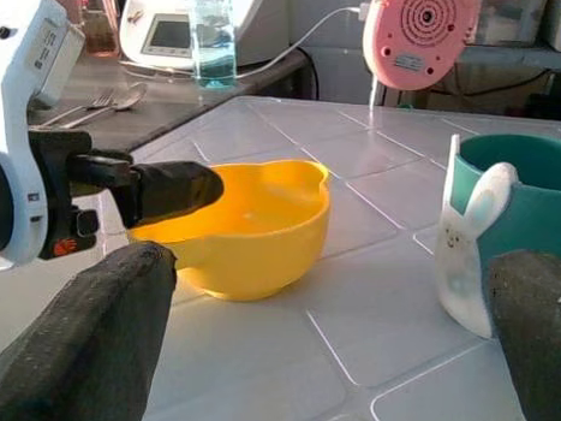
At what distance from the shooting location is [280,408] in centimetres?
22.0

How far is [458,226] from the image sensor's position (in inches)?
9.40

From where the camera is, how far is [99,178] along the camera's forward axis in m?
0.216

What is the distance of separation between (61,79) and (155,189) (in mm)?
61

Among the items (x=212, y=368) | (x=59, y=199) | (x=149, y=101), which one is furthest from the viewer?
(x=149, y=101)

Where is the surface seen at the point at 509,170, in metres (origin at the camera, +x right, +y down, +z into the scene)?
(0.097, -0.017, 0.206)

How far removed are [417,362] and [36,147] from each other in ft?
0.674

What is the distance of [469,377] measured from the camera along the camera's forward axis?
0.237 metres

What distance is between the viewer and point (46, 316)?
6.8 centimetres

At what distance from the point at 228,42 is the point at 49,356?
76.3 cm

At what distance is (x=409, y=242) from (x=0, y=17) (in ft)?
0.913

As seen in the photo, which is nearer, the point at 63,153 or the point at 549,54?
the point at 63,153

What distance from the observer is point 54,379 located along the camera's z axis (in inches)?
2.24

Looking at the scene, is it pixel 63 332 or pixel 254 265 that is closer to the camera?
pixel 63 332

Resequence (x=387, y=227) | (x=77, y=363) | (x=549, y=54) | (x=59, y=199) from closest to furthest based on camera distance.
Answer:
1. (x=77, y=363)
2. (x=59, y=199)
3. (x=387, y=227)
4. (x=549, y=54)

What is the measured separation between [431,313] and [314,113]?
44.1 cm

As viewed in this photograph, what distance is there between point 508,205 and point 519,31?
528 millimetres

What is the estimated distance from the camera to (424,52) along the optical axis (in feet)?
2.015

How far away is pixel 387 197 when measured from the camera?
1.396ft

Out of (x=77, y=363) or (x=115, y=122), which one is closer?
(x=77, y=363)

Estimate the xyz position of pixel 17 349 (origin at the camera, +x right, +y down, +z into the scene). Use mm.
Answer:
(-34, 18, 62)

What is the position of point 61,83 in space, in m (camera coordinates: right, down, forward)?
(-0.093, -0.054, 0.211)

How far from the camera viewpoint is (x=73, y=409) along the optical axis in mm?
58
